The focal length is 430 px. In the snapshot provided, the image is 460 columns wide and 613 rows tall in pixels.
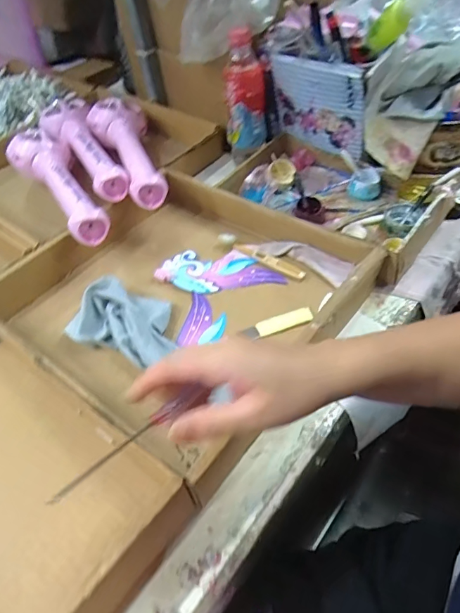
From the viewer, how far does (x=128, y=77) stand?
920 mm

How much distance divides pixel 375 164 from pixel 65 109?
54.5cm

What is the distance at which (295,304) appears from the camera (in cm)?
54.0

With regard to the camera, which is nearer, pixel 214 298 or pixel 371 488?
pixel 214 298

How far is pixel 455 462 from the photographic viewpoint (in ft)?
3.403

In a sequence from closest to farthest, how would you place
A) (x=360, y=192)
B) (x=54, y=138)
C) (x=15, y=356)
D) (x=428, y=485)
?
(x=15, y=356) < (x=360, y=192) < (x=54, y=138) < (x=428, y=485)

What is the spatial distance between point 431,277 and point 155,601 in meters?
0.467

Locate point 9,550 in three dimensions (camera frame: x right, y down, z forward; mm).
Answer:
(-193, 213, 376)

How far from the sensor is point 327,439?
424 mm

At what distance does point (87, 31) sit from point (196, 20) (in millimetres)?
614

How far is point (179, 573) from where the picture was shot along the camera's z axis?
35.7 centimetres

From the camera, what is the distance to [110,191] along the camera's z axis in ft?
2.025

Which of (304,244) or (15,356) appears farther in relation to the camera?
(304,244)

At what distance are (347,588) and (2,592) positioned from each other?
1.007 ft

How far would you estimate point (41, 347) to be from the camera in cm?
52.3

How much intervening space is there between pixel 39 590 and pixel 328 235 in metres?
0.469

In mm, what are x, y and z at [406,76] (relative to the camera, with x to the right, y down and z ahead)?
(228, -298, 557)

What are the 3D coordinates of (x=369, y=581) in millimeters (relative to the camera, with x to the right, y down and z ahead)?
(138, 272, 428)

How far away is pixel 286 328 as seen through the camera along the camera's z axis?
0.505 m

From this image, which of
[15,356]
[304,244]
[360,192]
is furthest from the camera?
[360,192]

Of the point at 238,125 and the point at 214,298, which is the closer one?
the point at 214,298

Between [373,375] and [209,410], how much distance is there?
0.382ft

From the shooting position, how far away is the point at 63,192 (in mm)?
613
